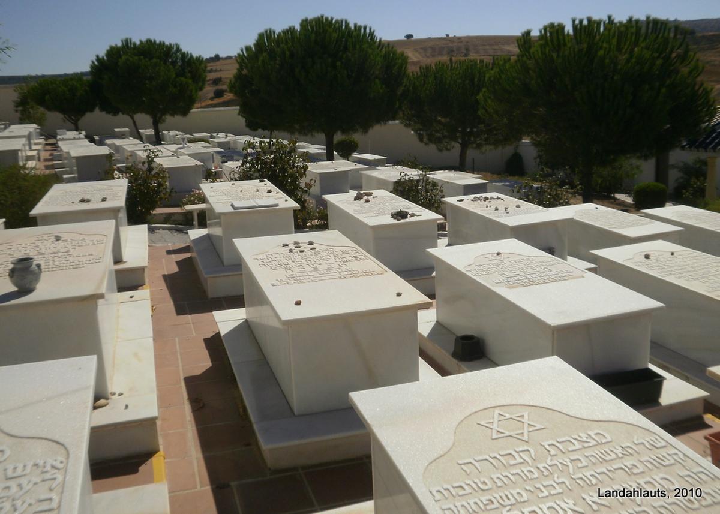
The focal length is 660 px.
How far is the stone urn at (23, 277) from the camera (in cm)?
520.3
